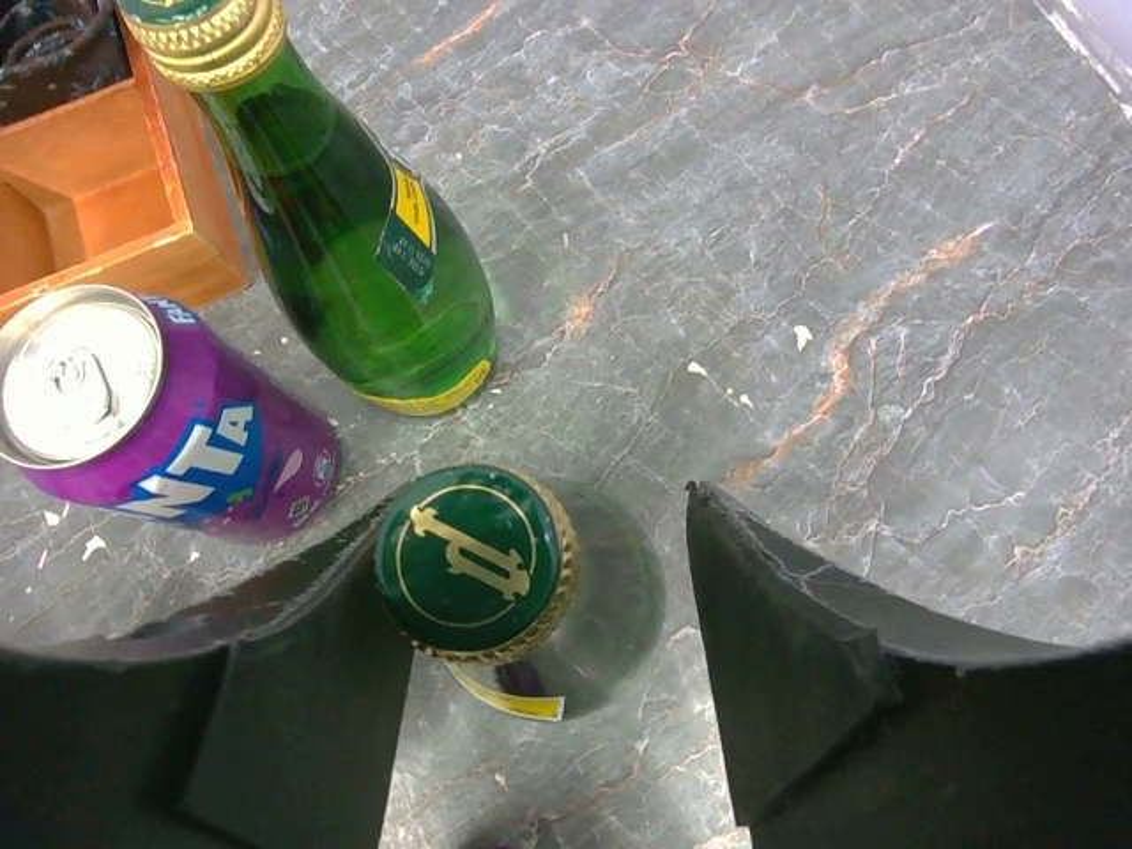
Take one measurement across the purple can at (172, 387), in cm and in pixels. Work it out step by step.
Actual size: about 6.2 cm
Edge pixels: (143, 515), (190, 311)
Size in pixels = sqrt((190 - 143)^2 + (515 - 311)^2) = 209 px
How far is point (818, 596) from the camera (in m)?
0.086
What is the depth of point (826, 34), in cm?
34.0
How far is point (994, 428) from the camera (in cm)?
27.5
